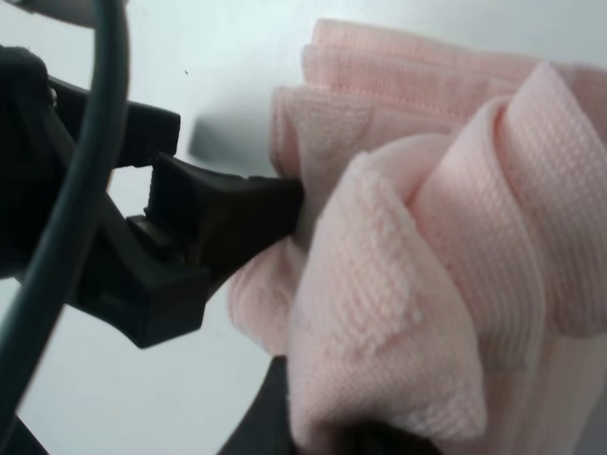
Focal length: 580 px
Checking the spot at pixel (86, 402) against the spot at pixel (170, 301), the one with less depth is the spot at pixel (170, 301).
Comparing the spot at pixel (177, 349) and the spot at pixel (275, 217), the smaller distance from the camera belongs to the spot at pixel (275, 217).
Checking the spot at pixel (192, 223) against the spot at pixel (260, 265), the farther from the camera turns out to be the spot at pixel (260, 265).
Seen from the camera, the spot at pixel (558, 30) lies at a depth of 15 centimetres.
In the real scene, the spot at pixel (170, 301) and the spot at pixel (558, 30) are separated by 12 centimetres, point to point.
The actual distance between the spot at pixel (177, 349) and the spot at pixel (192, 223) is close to 15 centimetres.
